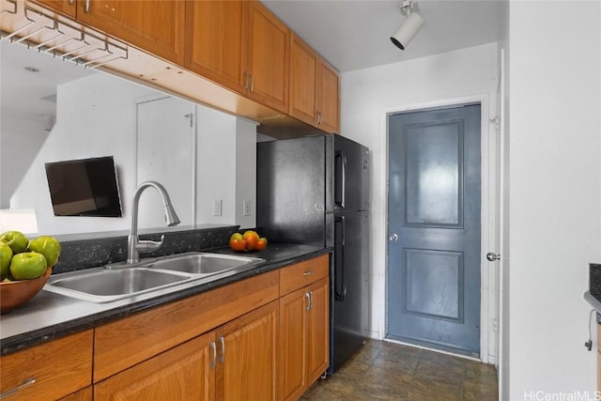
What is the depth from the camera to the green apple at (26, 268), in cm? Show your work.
Edges: (9, 266), (47, 266)
Real size across the line of sight ≈ 9.9 cm
Size in the image = 47 - 9 = 38 px
Focal length ≈ 320 px
Depth = focal length · real size / size in the image = 320 · 9.9 / 38 = 83.4 cm
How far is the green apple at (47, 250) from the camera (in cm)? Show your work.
Edges: (29, 240), (56, 263)
Real size across the line of sight ≈ 10.3 cm
Size in the image = √((56 - 29)² + (263 - 240)²) = 35 px
Depth = focal length · real size / size in the image = 320 · 10.3 / 35 = 94.2 cm
